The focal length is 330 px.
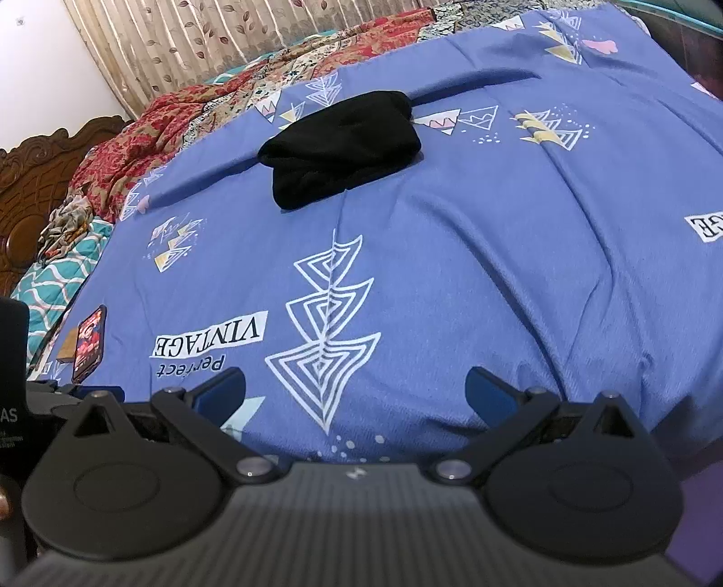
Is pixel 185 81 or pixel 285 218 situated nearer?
pixel 285 218

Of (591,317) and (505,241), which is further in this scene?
(505,241)

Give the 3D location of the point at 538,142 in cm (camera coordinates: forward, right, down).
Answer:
(32.5, 21.7, -17.4)

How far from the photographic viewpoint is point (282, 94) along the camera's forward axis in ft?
2.137

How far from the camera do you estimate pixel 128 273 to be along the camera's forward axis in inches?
21.11

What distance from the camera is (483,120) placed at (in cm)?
41.5

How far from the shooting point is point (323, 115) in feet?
1.557

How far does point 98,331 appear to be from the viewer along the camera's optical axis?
1.444 ft

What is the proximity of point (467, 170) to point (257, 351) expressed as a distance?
0.281 m

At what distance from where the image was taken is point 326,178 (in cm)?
41.9

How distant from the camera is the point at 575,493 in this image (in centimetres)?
4.1

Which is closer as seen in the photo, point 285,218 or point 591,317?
point 591,317

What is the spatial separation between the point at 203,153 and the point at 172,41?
3.208ft

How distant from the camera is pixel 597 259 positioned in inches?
7.84

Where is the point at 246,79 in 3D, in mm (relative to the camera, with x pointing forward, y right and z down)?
(1046, -406, -798)

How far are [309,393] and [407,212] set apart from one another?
0.616 feet

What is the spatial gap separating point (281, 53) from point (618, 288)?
1267 millimetres
